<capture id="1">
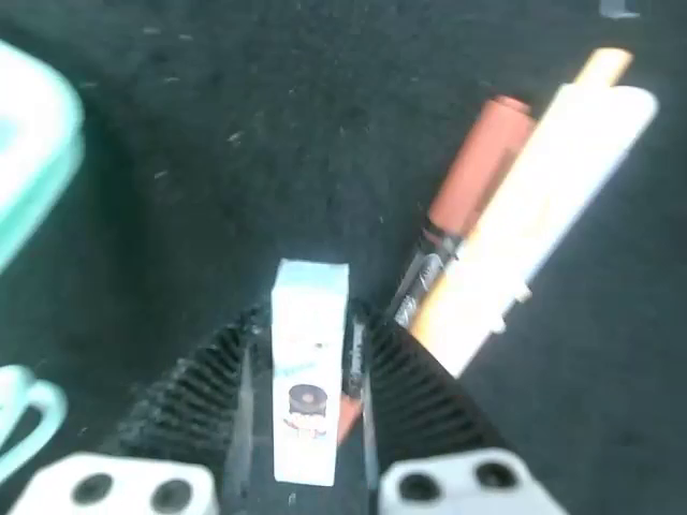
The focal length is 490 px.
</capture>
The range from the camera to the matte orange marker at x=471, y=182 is 14.0 centimeters.
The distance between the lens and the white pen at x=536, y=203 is 14.2 centimeters.
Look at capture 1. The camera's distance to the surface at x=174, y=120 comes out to 14.8 centimeters.
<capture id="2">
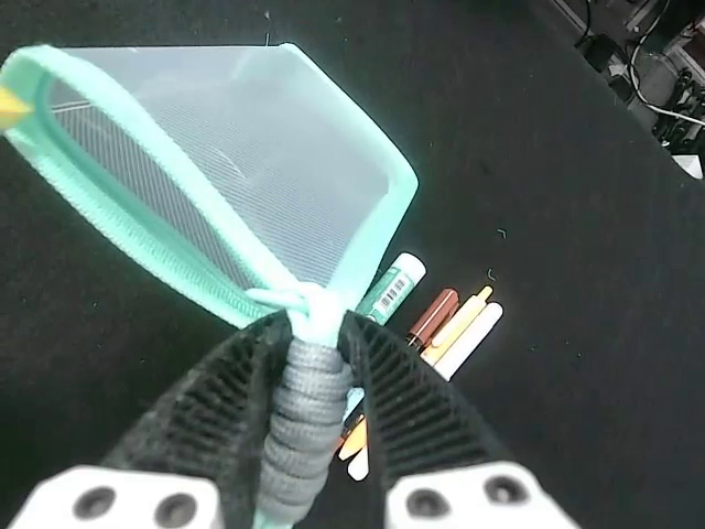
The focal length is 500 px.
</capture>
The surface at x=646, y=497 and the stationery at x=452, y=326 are 17.8 centimeters apart.
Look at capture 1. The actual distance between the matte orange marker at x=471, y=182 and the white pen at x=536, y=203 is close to 2.0 centimeters.
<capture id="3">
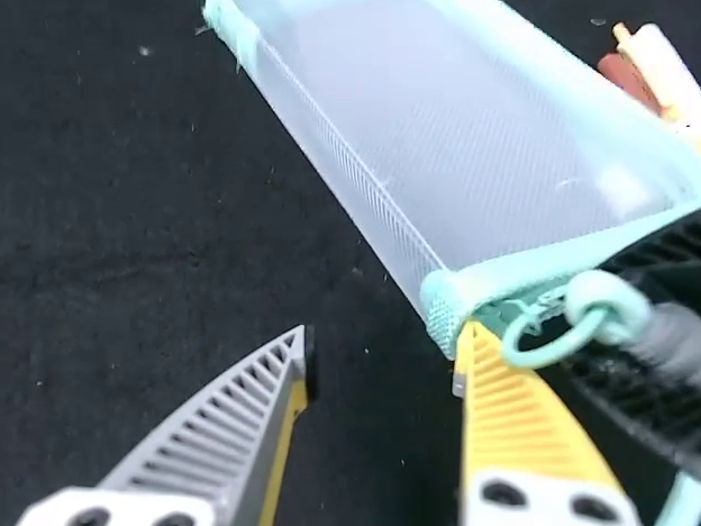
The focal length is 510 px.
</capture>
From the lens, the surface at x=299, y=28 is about 25.4 centimeters away.
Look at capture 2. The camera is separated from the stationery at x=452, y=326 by 31.1 centimeters.
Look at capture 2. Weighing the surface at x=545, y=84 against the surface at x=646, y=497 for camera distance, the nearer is the surface at x=646, y=497.
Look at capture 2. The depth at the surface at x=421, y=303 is 32.3 centimeters.
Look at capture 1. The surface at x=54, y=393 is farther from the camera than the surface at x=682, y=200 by 3.8 centimeters.
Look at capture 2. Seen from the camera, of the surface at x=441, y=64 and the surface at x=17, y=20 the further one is the surface at x=441, y=64.
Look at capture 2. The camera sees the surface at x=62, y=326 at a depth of 26.7 centimeters.
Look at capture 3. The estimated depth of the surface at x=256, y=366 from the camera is 10.9 centimeters.
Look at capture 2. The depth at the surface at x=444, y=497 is 7.5 centimeters.
